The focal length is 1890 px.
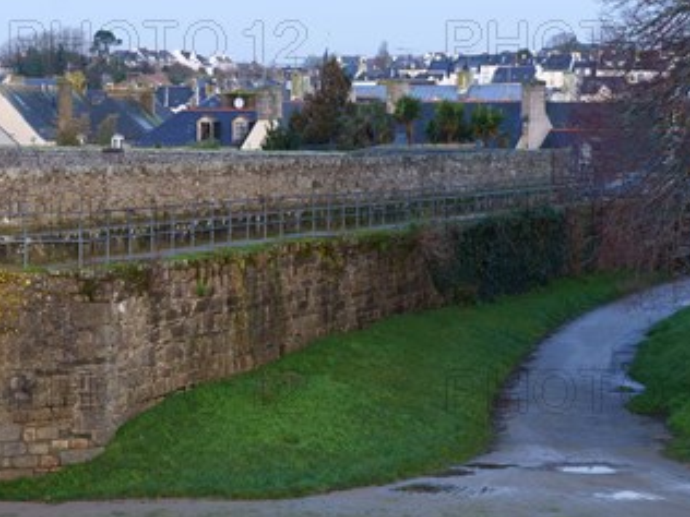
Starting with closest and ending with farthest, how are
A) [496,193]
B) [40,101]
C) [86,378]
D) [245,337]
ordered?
[86,378] → [245,337] → [496,193] → [40,101]

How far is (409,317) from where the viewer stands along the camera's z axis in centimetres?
3552

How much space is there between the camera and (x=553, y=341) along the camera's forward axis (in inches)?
1532

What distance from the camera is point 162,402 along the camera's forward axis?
25174 mm

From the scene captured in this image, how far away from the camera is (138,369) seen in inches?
964

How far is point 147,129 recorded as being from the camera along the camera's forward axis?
74703 millimetres

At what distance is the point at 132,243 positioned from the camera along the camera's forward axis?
26.0 metres

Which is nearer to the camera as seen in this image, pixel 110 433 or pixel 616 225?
pixel 110 433

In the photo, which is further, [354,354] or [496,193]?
[496,193]

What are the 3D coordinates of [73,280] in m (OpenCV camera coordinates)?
(-3.35, 0.27, 23.11)

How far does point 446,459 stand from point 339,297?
23.3ft

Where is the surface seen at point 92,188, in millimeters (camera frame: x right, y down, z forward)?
(-3712, -1031, 27642)

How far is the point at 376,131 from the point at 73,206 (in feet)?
120

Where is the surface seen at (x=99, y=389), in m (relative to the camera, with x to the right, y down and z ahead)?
(-3.06, 1.63, 23.37)

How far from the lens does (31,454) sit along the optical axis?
22.8 m

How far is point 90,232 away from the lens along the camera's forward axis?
82.6 feet

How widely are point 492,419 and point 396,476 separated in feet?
17.0

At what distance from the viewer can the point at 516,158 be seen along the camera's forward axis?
49.8 m

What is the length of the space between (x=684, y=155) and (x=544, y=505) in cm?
660

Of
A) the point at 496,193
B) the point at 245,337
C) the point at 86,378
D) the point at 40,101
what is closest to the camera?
the point at 86,378

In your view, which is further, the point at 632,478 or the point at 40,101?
the point at 40,101

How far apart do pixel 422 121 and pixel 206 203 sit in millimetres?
42879

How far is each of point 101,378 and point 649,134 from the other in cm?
922
